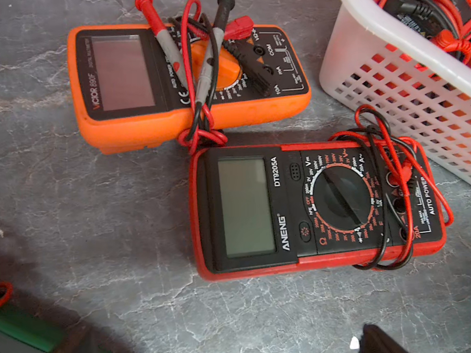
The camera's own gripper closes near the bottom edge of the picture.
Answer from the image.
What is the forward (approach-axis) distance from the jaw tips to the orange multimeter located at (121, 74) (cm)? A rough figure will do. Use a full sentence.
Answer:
The orange multimeter located at (121, 74) lies ahead of the gripper tips, along the gripper axis, by 13 centimeters.
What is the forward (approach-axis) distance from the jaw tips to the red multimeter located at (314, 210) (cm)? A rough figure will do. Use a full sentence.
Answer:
The red multimeter located at (314, 210) lies ahead of the gripper tips, along the gripper axis, by 10 centimeters.
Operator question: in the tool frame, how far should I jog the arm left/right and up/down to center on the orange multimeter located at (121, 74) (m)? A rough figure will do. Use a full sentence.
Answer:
The in-plane displacement from the gripper axis to the orange multimeter located at (121, 74) amounts to 0.07 meters to the left and 0.07 meters up.
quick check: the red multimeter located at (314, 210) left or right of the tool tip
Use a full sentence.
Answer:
In this image, the red multimeter located at (314, 210) sits on the gripper's right.
